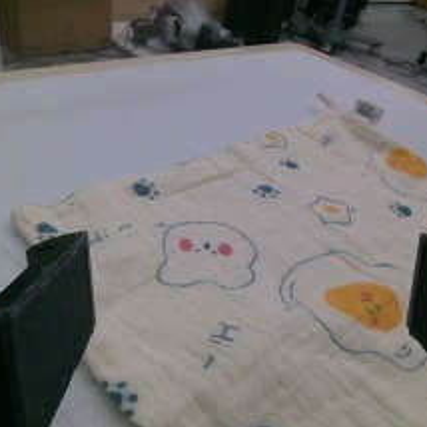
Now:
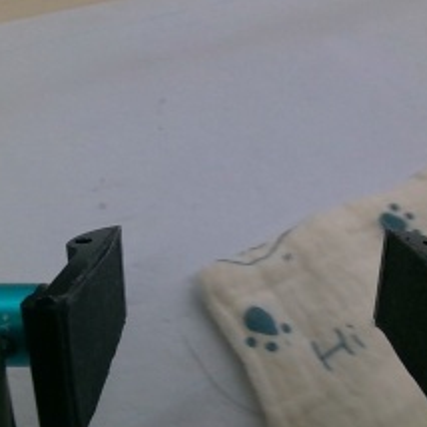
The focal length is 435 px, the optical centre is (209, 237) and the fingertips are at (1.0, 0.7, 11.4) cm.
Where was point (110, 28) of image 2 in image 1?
out of view
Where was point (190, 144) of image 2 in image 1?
[18, 156]
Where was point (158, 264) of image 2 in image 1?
out of view
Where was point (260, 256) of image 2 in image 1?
[54, 203]
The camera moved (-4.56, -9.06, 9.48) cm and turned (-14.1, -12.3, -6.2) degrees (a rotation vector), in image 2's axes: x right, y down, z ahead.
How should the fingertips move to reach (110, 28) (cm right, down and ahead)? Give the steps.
In image 1: out of view, so can't triangulate
Estimated depth ≈ 22.5 cm
Right of the camera = (x - centre x) × depth / focal length = (110 - 209) × 22.5 / 435 = -5.1 cm
Down from the camera = (y - centre y) × depth / focal length = (28 - 237) × 22.5 / 435 = -10.8 cm
Offset = (right, down, depth) - fingertips = (-5.1, -10.8, 22.5) - (1.0, 0.7, 11.4) = (-6.1, -11.5, 11.1) cm
Would the fingertips close on that exact spot? no
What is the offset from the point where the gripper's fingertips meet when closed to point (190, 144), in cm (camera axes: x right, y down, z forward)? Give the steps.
In image 1: (18, 156)
Lens distortion: small
Corrected for the turn = (18, 156) rotated by (14.1, 12.3, 6.2) degrees = (126, 31)
Disparity in y = 31 - 144 = -113 px
Pixels from centre = 31 - 237 = -206 px
Depth = (focal length × move down - pixels from centre × move ahead) / disparity = (435 × (-9.06) - (-206) × 9.48) / (-113) = (-3941.1 - (-1952.88)) / (-113) = -1988.22 / (-113) = 17.6 cm
Right of the camera = (x - centre x) × depth / focal length = (190 - 209) × 17.6 / 435 = -0.8 cm
Down from the camera = (y - centre y) × depth / focal length = (144 - 237) × 17.6 / 435 = -3.8 cm
Offset = (right, down, depth) - fingertips = (-0.8, -3.8, 17.6) - (1.0, 0.7, 11.4) = (-1.8, -4.5, 6.2) cm
Would the fingertips close on that exact spot? no
